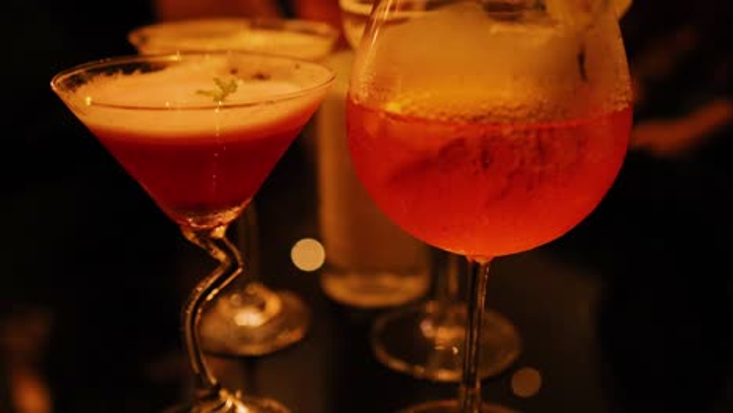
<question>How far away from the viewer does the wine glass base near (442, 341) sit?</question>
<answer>57.1 centimetres, roughly.</answer>
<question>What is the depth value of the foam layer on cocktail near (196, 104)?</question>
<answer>Its depth is about 45.3 centimetres.</answer>
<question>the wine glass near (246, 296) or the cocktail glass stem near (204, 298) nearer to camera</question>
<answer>That's the cocktail glass stem.</answer>
